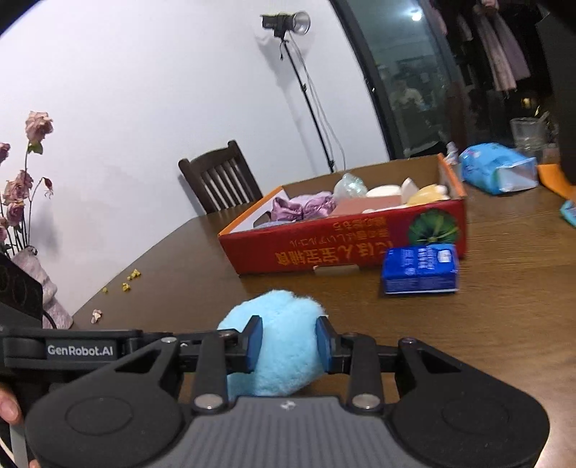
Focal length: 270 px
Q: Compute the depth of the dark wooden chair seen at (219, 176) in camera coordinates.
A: 43.4 inches
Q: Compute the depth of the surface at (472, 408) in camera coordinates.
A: 1.8 inches
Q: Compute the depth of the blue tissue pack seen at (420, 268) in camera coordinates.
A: 9.0 inches
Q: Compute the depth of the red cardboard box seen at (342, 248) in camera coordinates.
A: 12.0 inches
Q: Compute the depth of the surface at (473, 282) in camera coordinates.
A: 8.5 inches
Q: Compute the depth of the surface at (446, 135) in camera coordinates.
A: 62.3 inches
